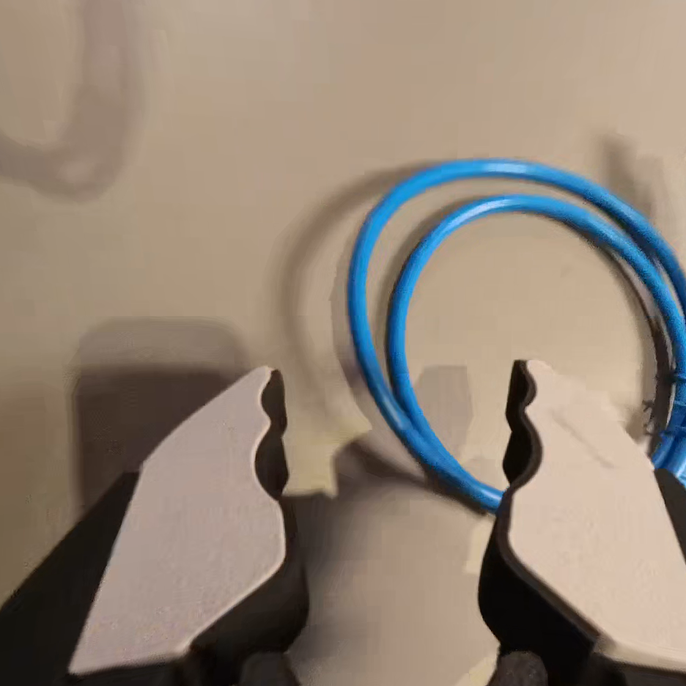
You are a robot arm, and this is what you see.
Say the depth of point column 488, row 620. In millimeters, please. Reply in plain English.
From the viewpoint of this photo, point column 488, row 620 is 71 mm away.
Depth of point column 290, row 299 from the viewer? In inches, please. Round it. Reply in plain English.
From the viewpoint of this photo, point column 290, row 299 is 7 in away.
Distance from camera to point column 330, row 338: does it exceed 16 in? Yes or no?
No.
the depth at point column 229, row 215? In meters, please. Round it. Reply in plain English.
From the lens, point column 229, row 215 is about 0.18 m away.
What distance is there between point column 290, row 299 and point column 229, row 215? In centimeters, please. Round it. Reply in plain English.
The Euclidean distance from point column 290, row 299 to point column 229, row 215 measures 3 cm.
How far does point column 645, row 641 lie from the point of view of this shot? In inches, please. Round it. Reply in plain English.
Point column 645, row 641 has a depth from the camera of 2 in.
